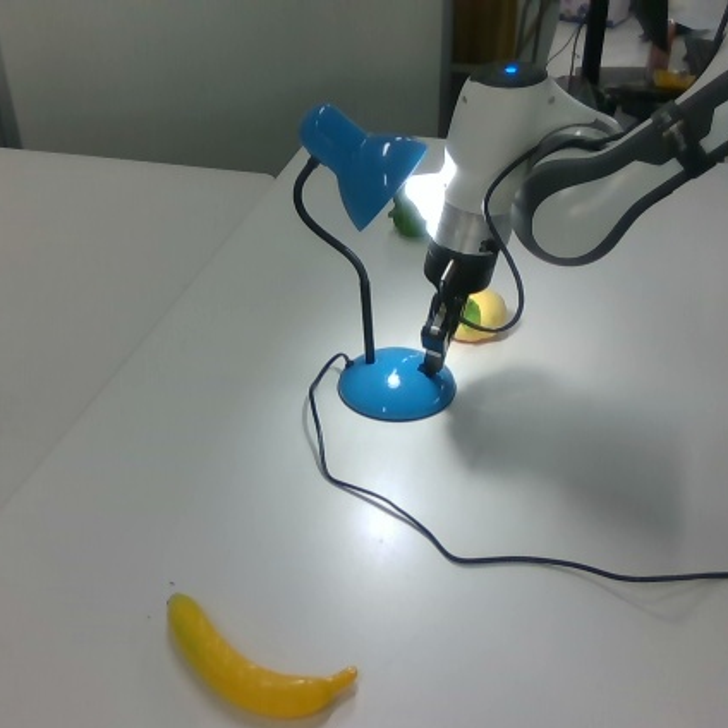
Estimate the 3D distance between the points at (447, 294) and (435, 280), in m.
0.02
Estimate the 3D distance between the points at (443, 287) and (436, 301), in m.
0.02
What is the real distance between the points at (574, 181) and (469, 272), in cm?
19.6
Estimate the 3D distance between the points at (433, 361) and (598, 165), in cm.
34.9
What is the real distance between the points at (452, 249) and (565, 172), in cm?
19.9
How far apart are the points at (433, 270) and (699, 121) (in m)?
0.32
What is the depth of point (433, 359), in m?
1.19
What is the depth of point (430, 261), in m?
1.10
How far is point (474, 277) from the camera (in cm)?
108.8
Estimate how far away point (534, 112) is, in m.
0.97
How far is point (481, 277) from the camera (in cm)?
109.2
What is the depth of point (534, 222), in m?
0.93
